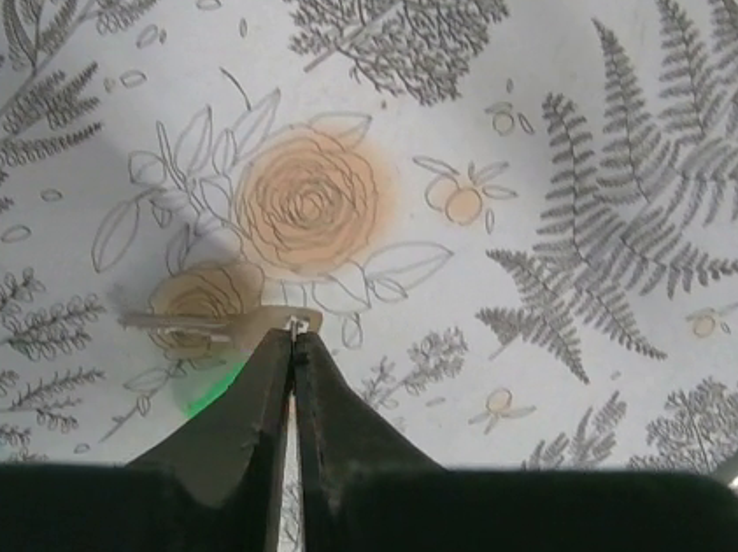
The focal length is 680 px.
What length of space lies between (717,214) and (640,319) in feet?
0.129

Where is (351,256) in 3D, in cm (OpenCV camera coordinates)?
(-0.5, -0.5, 18.7)

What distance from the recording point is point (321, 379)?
0.113 m

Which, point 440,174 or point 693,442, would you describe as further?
point 693,442

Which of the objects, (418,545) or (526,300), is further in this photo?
(526,300)

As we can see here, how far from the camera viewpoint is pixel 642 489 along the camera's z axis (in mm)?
36

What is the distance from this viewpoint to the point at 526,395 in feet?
0.729

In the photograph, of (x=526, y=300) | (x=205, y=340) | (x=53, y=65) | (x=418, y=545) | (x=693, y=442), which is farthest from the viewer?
(x=693, y=442)

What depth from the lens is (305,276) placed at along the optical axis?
185 mm

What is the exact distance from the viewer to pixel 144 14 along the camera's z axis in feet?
0.491

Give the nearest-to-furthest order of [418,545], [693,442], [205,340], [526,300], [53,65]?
[418,545] → [53,65] → [205,340] → [526,300] → [693,442]

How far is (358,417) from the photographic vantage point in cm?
9.7

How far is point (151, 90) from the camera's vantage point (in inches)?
6.14

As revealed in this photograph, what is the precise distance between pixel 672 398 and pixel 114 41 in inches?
8.17

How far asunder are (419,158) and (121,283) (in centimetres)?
8.4

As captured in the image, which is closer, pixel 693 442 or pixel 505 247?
pixel 505 247

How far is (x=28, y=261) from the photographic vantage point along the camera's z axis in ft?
0.529

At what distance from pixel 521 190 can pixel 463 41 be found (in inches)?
1.77

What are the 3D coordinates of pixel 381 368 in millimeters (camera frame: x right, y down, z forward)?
(3, 27, 202)

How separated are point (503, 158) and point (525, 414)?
85 millimetres

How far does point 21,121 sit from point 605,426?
0.201 meters

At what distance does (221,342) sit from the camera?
7.26 inches

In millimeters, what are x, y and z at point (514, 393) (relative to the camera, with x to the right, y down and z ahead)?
(45, 37, 220)
